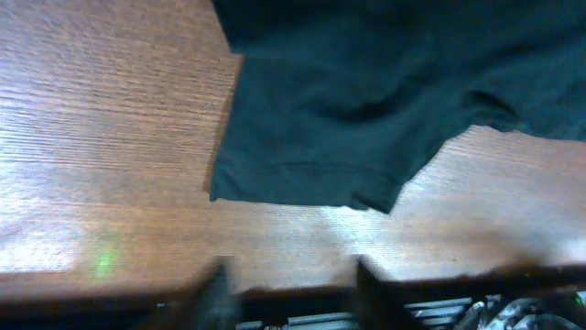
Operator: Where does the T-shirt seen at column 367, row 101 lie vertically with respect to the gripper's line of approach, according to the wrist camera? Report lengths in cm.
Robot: 3.2 up
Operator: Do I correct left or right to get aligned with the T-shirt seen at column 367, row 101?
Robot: right
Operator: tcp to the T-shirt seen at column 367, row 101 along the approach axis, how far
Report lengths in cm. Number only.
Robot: 9.0
